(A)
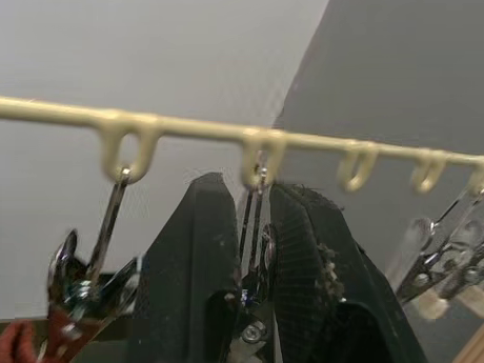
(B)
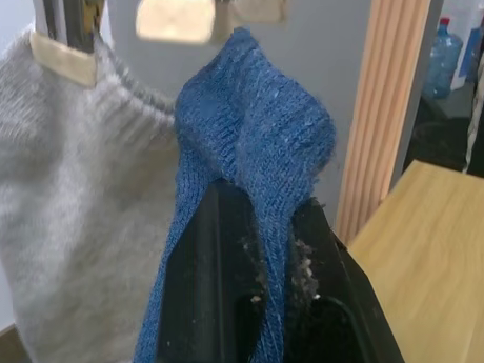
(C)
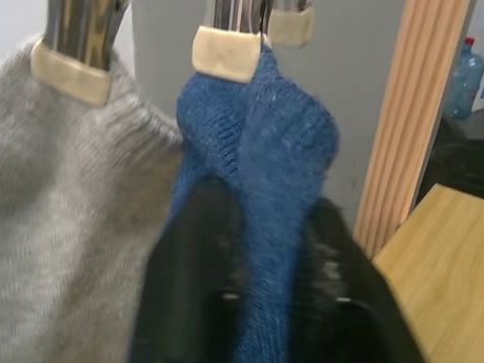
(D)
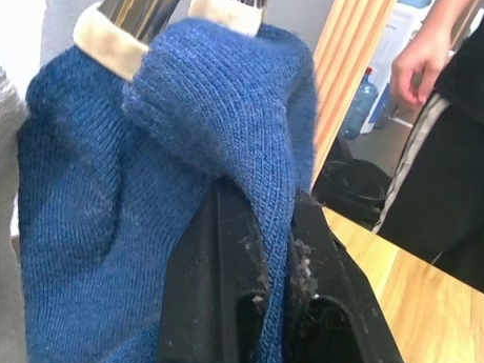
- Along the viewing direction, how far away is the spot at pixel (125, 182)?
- 109 millimetres
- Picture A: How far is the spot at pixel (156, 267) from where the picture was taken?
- 69 millimetres
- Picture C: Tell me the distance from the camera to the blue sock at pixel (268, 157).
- 76 millimetres
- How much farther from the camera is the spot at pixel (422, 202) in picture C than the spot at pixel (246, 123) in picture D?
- 392 millimetres
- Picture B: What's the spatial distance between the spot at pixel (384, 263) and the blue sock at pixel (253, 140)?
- 311 millimetres
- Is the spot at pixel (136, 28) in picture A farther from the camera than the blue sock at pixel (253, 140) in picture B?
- Yes
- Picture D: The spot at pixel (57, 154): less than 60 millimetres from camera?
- No
